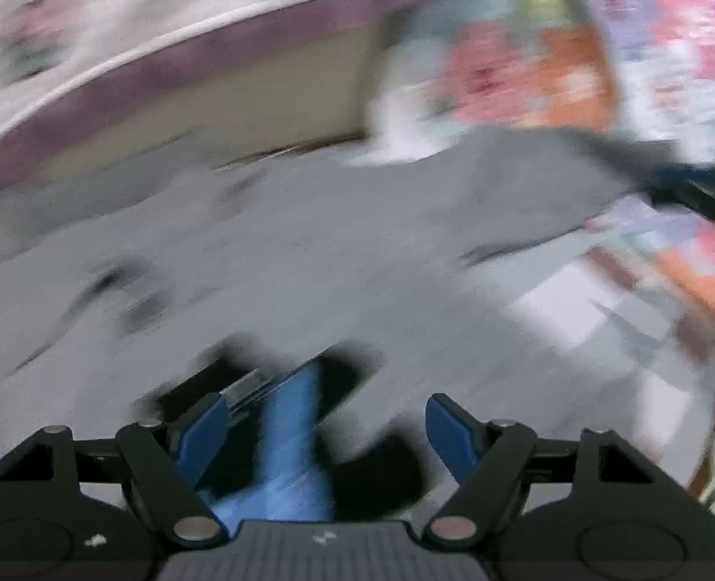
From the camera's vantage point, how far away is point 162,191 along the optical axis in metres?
0.416

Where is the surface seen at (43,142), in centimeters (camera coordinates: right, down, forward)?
(-28.1, -13.9, 30.9)

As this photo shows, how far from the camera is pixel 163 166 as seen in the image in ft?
1.350

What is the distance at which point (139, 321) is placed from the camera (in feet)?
0.954

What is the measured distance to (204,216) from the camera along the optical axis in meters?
0.394

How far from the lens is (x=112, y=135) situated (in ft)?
1.153

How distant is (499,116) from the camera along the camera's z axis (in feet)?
1.876

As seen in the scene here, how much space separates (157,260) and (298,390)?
0.575 feet

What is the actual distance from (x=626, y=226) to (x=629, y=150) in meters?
0.120

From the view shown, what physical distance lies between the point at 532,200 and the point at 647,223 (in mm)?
153

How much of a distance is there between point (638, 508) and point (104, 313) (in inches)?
13.26

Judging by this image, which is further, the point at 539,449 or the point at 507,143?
the point at 507,143

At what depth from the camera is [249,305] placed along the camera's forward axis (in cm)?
32.1

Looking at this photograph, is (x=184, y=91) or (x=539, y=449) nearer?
(x=539, y=449)

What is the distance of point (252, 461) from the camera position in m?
0.226

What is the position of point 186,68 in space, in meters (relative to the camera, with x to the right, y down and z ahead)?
(-0.154, -0.209, 0.350)

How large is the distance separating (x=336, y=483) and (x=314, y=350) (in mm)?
99

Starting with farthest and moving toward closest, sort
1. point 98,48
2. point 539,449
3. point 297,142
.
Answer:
point 297,142 → point 98,48 → point 539,449

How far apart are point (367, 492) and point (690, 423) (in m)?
0.297

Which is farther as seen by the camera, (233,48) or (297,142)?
(297,142)

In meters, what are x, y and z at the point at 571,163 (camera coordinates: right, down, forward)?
(0.283, -0.168, 0.514)

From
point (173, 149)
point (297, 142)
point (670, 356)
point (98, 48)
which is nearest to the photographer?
point (98, 48)

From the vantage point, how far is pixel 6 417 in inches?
8.36
